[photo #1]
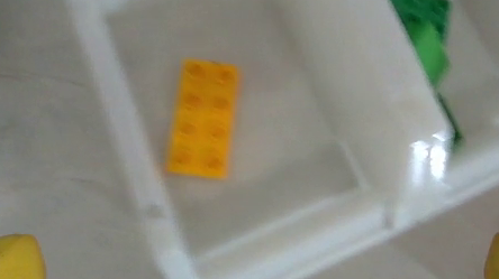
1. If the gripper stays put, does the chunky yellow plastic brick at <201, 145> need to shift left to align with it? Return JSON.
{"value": false}
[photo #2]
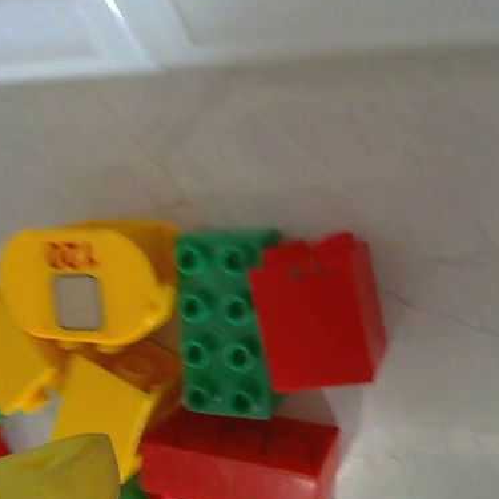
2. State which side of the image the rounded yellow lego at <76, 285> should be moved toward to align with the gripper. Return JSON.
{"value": "right"}
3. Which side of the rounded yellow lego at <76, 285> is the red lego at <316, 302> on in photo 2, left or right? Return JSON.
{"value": "right"}
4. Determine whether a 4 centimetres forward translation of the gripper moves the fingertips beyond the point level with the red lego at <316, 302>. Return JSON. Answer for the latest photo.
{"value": false}
